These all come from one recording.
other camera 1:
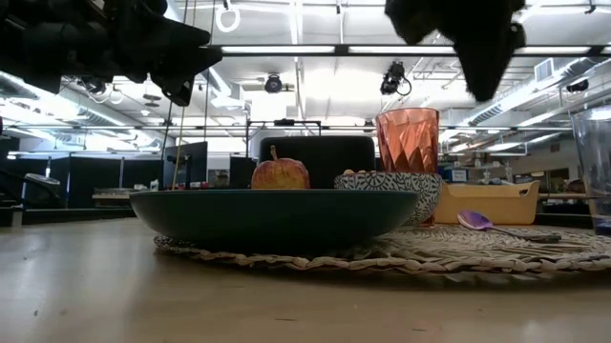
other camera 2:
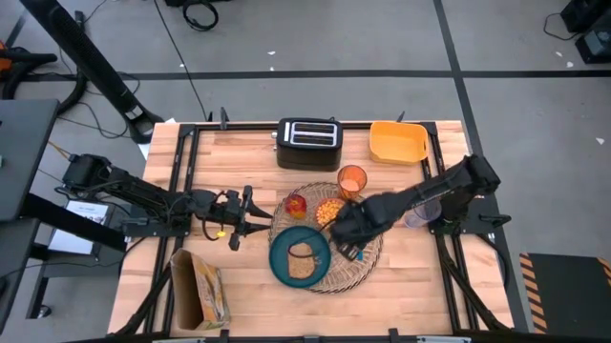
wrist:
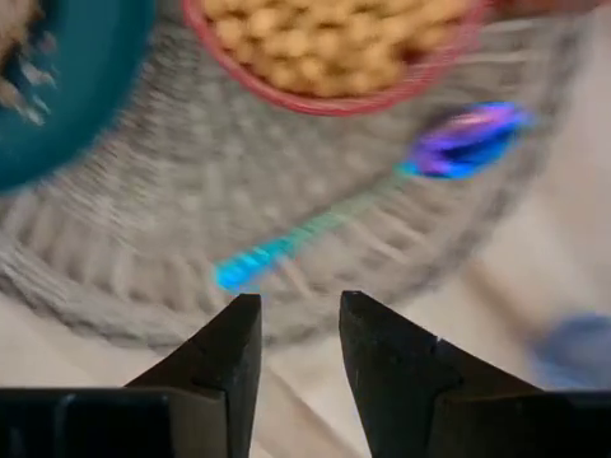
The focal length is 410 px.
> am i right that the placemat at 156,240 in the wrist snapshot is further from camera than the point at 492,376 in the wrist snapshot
yes
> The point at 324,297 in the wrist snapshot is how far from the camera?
About 248 millimeters.
